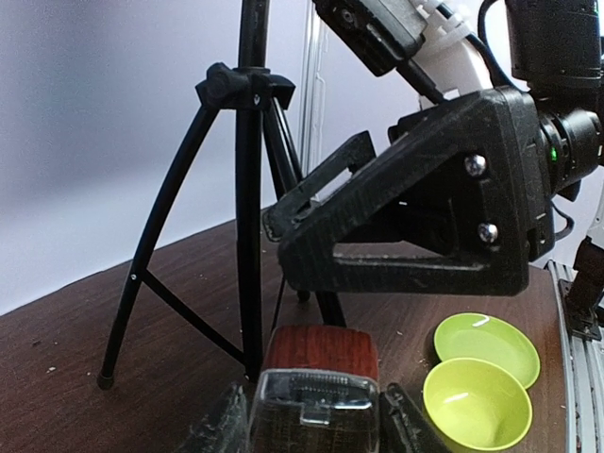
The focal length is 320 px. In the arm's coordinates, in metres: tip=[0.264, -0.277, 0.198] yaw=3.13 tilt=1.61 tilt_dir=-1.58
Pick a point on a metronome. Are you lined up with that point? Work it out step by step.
Metronome: pixel (319, 377)
Spot straight below the gripper: (313, 400)
Offset right in the picture ≈ 0.000 m
Offset up in the picture ≈ -0.005 m (measured in the arm's xy plane; from this camera angle, the point appears above the landing spot)
Picture right, in the arm's axes = (cos(yaw), sin(yaw)) = (cos(3.13), sin(3.13)) = (-1.000, 0.012)
Picture up, in the arm's axes = (-sin(yaw), cos(yaw)) = (-0.012, -1.000)
Move = offset right · picture right + offset up · picture up = 0.000 · (-1.000, 0.012) + (-0.005) · (-0.012, -1.000) = (0.000, 0.005) m
Goal = tip + move = (0.264, -0.277) + (0.000, 0.005) = (0.264, -0.272) m
Length of the move = √(0.000² + 0.005²) = 0.005 m
Lined up (within 0.02 m)? 0.005 < 0.02, so yes
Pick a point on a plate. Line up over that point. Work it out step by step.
Plate: pixel (486, 344)
Spot straight below the gripper: (313, 400)
Offset right in the picture ≈ 0.244 m
Offset up in the picture ≈ 0.221 m
Picture right, in the arm's axes = (cos(yaw), sin(yaw)) = (cos(3.13), sin(3.13)) = (-1.000, 0.012)
Picture up, in the arm's axes = (-sin(yaw), cos(yaw)) = (-0.012, -1.000)
Move = offset right · picture right + offset up · picture up = 0.244 · (-1.000, 0.012) + 0.221 · (-0.012, -1.000) = (-0.247, -0.218) m
Goal = tip + move = (0.264, -0.277) + (-0.247, -0.218) = (0.017, -0.495) m
Length of the move = √((-0.247)² + (-0.218)²) = 0.329 m
Already lined up (within 0.02 m)? 0.329 ≥ 0.02, so no
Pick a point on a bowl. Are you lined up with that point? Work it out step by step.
Bowl: pixel (477, 406)
Spot straight below the gripper: (313, 400)
Offset right in the picture ≈ 0.182 m
Offset up in the picture ≈ 0.118 m
Picture right, in the arm's axes = (cos(yaw), sin(yaw)) = (cos(3.13), sin(3.13)) = (-1.000, 0.012)
Picture up, in the arm's axes = (-sin(yaw), cos(yaw)) = (-0.012, -1.000)
Move = offset right · picture right + offset up · picture up = 0.182 · (-1.000, 0.012) + 0.118 · (-0.012, -1.000) = (-0.183, -0.116) m
Goal = tip + move = (0.264, -0.277) + (-0.183, -0.116) = (0.081, -0.393) m
Length of the move = √((-0.183)² + (-0.116)²) = 0.217 m
Lined up (within 0.02 m)? 0.217 ≥ 0.02, so no
